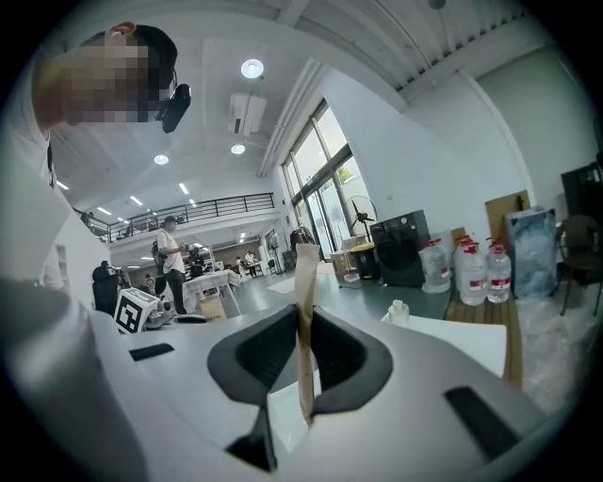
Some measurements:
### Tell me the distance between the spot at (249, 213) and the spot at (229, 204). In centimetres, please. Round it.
Roughly 96 centimetres.

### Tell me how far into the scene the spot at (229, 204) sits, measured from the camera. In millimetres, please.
Roughly 5571 millimetres.

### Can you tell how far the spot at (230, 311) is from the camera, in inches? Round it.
Roughly 88 inches.

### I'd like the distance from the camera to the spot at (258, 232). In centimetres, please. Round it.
Roughly 703 centimetres.

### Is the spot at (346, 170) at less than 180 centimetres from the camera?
No.

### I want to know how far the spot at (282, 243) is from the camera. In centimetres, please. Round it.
Roughly 576 centimetres.

